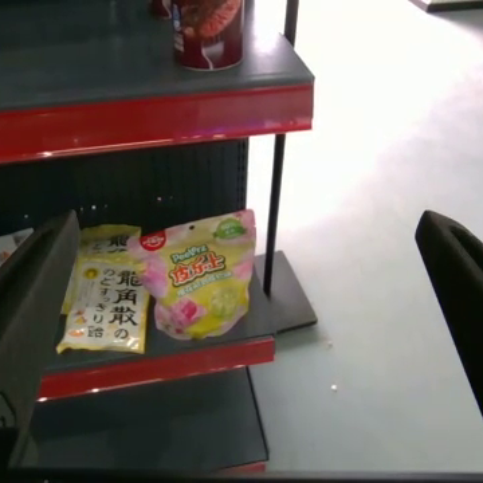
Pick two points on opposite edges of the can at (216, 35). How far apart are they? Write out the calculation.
Real size ≈ 6.1 cm
Edge pixels: (175, 35), (243, 35)
Size in pixels = 243 - 175 = 68 px
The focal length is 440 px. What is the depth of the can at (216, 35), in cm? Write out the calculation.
Distance from the camera = focal length · real size / size in pixels = 440 · 6.1 / 68 = 39.5 cm
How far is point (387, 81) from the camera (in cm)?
233.5
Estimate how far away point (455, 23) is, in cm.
286.3
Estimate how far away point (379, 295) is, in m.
1.390
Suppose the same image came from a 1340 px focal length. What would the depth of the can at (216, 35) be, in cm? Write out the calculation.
Distance from the camera = focal length · real size / size in pixels = 1340 · 6.1 / 68 = 120.2 cm
